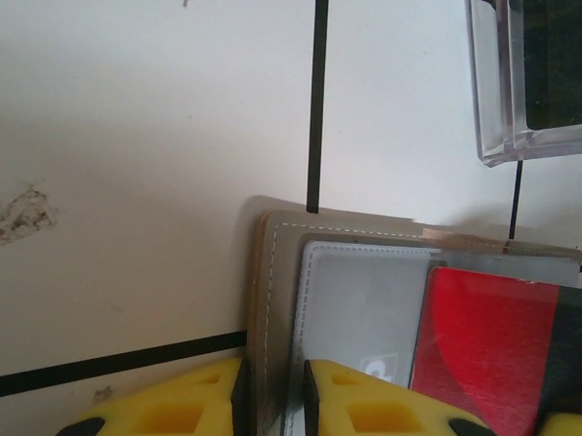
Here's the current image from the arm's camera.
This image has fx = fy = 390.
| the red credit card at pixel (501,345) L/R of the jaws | right |
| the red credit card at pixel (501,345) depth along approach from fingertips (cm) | 1.8 |
